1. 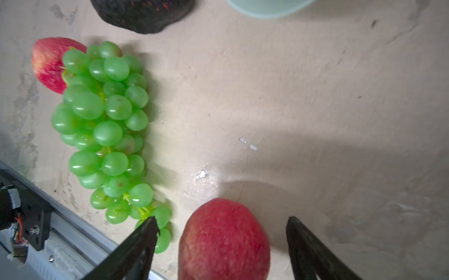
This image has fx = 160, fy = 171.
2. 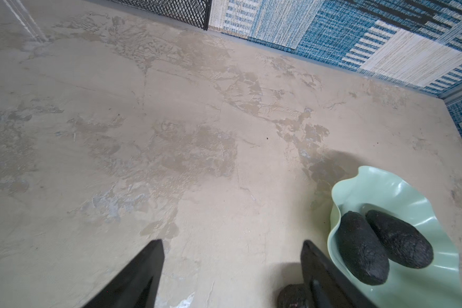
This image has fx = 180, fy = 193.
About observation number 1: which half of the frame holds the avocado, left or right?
Left.

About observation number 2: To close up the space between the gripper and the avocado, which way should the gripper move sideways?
Right.

